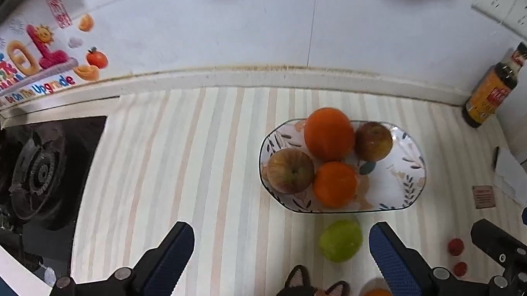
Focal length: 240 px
would the brownish apple @ x=290, y=170 be more than 100 millimeters across
A. No B. Yes
A.
Does the orange @ x=329, y=132 stretch wider than 30 millimeters?
A. No B. Yes
B.
Looking at this photo, is the brownish apple @ x=290, y=170 or the plate farther from where the picture was taken?
A. the plate B. the brownish apple
A.
